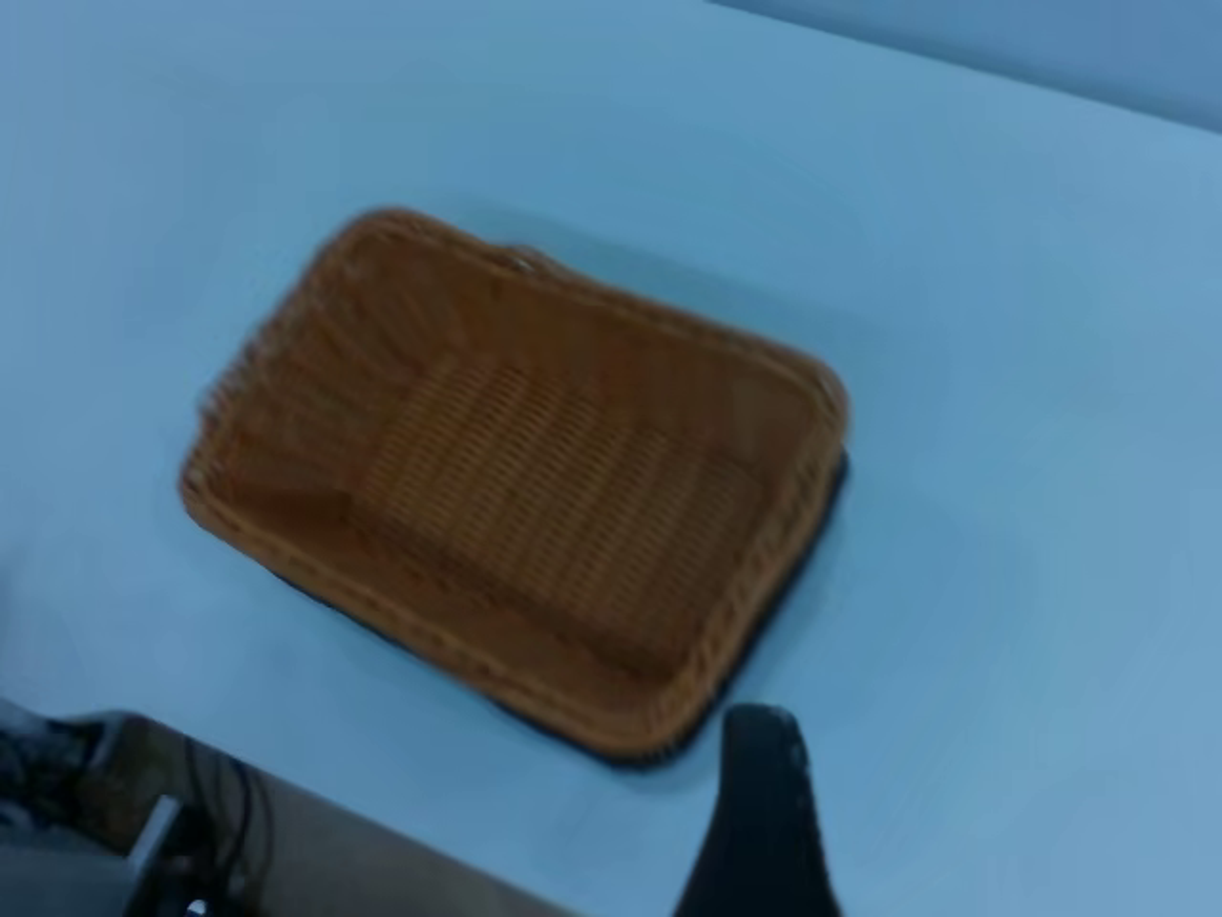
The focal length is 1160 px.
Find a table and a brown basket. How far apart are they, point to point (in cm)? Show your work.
Table: pixel (993, 289), depth: about 67.2 cm
Brown basket: pixel (526, 478), depth: about 65.1 cm
Gap in the image plane: about 28.9 cm
Depth gap = 67.2 - 65.1 = 2.1 cm
Straight-line distance = sqrt(gap in the image plane^2 + depth gap^2) = sqrt(28.9^2 + 2.1^2) = 29.0 cm
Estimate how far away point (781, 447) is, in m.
0.58
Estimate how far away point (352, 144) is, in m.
0.77
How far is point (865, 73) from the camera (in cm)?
73.3
